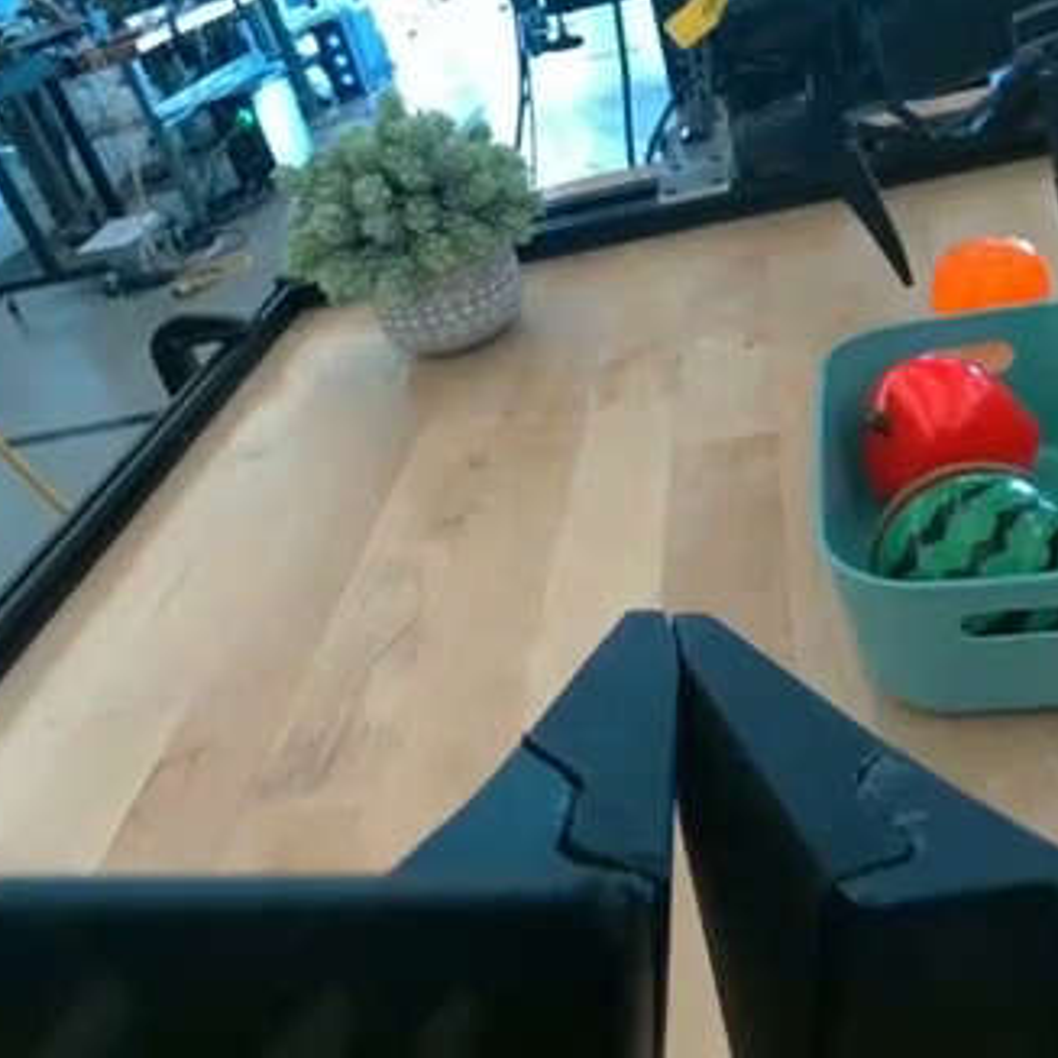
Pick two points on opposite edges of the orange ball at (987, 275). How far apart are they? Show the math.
Physical size ≈ 5.0 cm
Opposite edges: (933, 275), (1049, 275)
Size in pixels = 1049 − 933 = 116 px
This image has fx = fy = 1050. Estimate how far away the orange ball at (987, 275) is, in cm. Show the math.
Distance = focal length × physical size ÷ size in pixels = 1050 × 5.0 ÷ 116 = 45.3 cm
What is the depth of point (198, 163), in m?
4.325
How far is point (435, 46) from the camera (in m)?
4.470
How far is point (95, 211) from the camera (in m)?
4.133
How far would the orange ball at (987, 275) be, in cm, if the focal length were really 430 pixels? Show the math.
Distance = focal length × physical size ÷ size in pixels = 430 × 5.0 ÷ 116 = 18.5 cm
